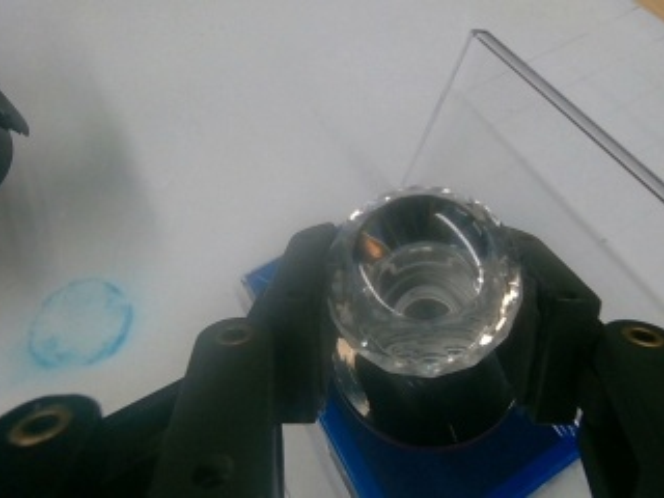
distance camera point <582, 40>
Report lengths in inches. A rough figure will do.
Its depth is about 11 inches.
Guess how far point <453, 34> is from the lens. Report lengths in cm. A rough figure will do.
That's 29 centimetres.
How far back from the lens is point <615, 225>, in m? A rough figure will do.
The camera is 0.21 metres from point <615, 225>.
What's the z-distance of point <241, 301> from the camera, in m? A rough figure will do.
The depth is 0.22 metres.
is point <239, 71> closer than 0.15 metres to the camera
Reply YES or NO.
NO
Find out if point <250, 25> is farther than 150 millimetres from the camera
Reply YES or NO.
YES
